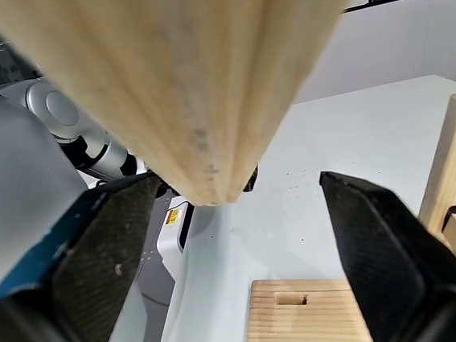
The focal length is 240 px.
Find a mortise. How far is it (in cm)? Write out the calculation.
Pixel: (285, 299)
Endpoints: (276, 298), (307, 298)
Span in pixels = 307 - 276 = 31 px
Real span ≈ 3.7 cm
Distance = focal length · real span / span in pixels = 240 · 3.7 / 31 = 28.6 cm
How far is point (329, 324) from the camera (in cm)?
26.2
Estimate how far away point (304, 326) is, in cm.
26.6
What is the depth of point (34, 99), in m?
0.255
